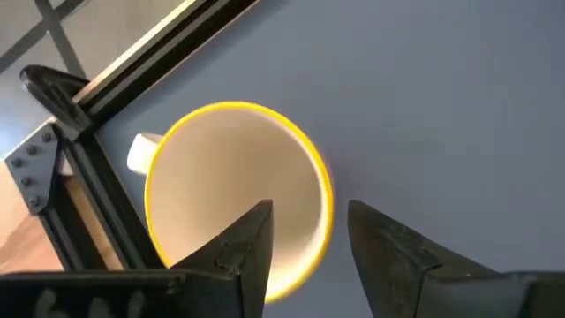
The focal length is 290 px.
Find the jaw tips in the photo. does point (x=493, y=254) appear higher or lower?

lower

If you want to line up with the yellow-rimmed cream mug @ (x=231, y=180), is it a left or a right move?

left

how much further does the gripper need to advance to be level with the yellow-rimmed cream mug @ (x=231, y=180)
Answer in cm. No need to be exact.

approx. 4 cm

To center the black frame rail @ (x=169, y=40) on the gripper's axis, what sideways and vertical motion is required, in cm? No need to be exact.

11 cm left, 7 cm up

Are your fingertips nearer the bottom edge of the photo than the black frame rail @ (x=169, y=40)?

yes

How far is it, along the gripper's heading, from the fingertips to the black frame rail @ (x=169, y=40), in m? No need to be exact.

approx. 0.16 m

